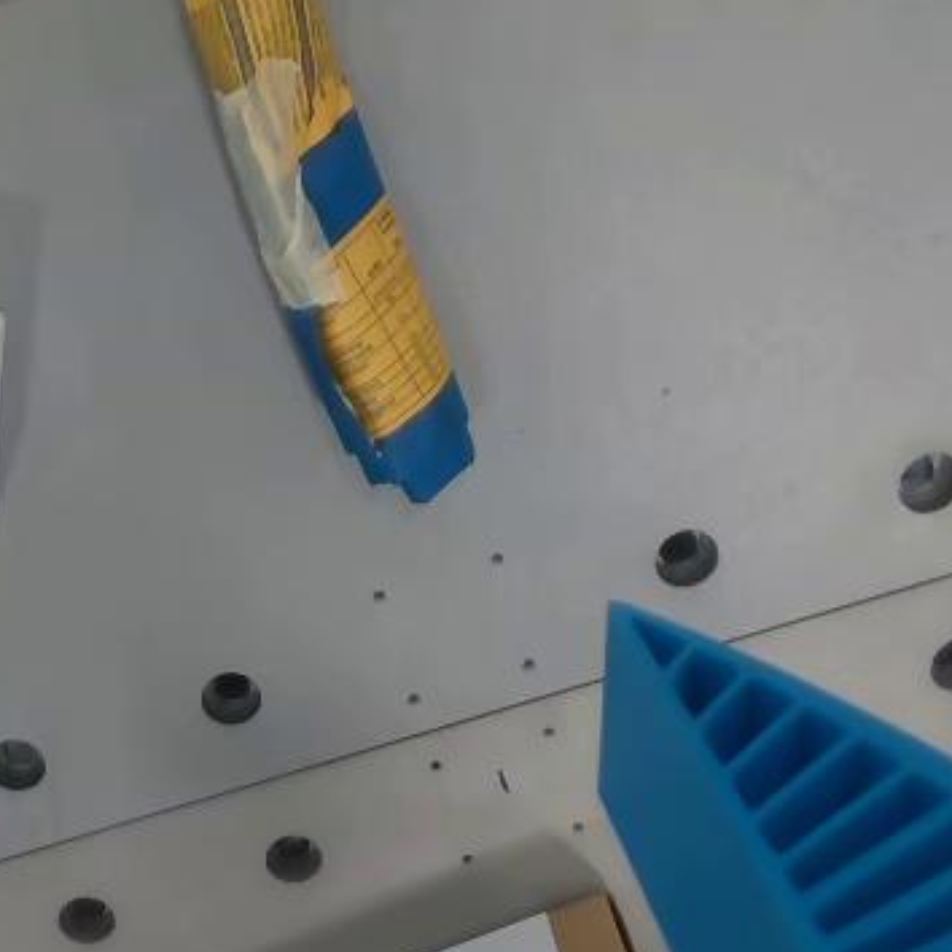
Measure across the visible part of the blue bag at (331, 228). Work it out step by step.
True span ≈ 3.7 cm
Opposite edges: (262, 254), (391, 207)
Apparent span = √((391 − 262)² + (254 − 207)²) = 137 px
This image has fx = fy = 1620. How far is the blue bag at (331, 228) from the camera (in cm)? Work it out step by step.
Depth = focal length × true span / apparent span = 1620 × 3.7 / 137 = 43.8 cm
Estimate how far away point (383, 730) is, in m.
0.499
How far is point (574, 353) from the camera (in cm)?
44.9
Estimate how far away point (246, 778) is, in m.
0.506
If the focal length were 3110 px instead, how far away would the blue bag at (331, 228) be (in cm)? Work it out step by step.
Depth = focal length × true span / apparent span = 3110 × 3.7 / 137 = 84.0 cm
